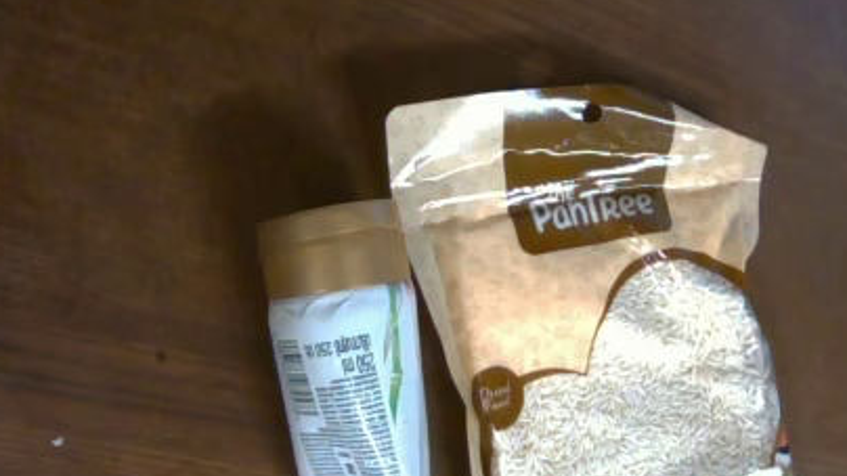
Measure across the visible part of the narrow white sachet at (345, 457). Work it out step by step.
Physical span ≈ 4.6 cm
Opposite edges: (298, 469), (429, 437)
Apparent span = √((429 - 298)² + (469 - 437)²) = 135 px
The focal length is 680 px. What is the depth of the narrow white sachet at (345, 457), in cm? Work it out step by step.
Depth = focal length × physical span / apparent span = 680 × 4.6 / 135 = 23.2 cm
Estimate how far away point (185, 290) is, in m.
0.241
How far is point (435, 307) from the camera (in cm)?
25.5
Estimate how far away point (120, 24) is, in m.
0.236
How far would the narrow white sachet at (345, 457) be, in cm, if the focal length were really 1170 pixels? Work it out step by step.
Depth = focal length × physical span / apparent span = 1170 × 4.6 / 135 = 39.9 cm
